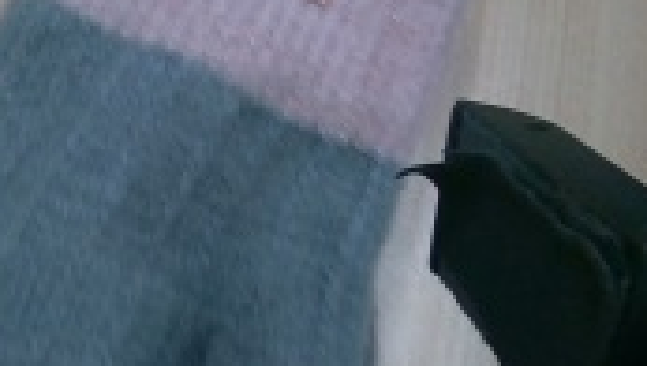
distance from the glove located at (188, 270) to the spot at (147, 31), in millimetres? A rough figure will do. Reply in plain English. A straight line from the glove located at (188, 270) to the spot at (147, 31) would be 47 mm long.
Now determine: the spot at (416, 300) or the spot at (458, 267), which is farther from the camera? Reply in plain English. Of the spot at (416, 300) and the spot at (458, 267), the one farther from the camera is the spot at (416, 300).
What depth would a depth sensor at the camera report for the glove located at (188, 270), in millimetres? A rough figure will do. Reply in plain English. The distance between the camera and the glove located at (188, 270) comes out to 151 mm.
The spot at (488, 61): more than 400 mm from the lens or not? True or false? False
